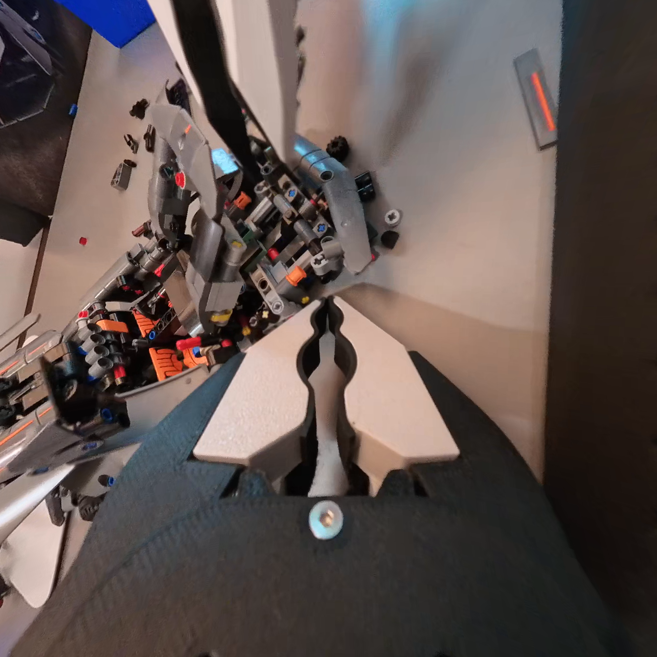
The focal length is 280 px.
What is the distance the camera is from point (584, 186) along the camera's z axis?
0.101m

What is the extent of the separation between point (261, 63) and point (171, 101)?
242 mm

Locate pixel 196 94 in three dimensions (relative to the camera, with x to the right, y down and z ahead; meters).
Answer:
(-0.049, -0.088, 0.103)

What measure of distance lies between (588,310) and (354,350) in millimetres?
81

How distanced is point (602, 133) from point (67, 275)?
0.435m

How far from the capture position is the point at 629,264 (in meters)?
0.088

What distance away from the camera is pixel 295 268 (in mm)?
135

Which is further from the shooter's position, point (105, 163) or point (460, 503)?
point (105, 163)

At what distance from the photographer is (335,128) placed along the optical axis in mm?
170

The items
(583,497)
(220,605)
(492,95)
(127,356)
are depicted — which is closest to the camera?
(220,605)

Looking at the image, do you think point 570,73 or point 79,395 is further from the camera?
point 79,395

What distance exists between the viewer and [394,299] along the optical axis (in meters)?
0.140

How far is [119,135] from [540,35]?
367mm

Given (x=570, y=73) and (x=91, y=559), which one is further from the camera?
(x=570, y=73)

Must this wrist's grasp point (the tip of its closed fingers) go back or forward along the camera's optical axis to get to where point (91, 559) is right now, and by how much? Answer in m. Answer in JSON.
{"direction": "back", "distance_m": 0.104}

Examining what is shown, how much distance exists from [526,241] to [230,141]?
131 millimetres

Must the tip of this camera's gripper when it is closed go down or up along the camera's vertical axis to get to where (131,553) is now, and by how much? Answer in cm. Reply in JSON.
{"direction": "down", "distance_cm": 5.3}

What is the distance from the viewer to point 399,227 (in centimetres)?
14.4

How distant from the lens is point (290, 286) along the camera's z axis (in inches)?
5.34

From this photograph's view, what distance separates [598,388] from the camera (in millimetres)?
89

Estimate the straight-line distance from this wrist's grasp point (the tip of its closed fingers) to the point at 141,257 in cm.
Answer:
12.2

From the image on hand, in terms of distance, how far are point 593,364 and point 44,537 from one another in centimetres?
41.0

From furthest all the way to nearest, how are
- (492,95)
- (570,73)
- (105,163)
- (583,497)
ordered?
1. (105,163)
2. (492,95)
3. (570,73)
4. (583,497)

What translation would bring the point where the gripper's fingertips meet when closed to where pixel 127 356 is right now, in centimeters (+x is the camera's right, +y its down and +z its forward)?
(-11.3, 3.1, 0.4)

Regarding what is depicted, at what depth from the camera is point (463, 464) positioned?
0.202 ft

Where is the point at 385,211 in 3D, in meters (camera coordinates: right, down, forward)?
(0.031, -0.063, 0.148)

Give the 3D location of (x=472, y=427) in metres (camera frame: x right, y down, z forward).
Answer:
(0.036, 0.025, 0.070)
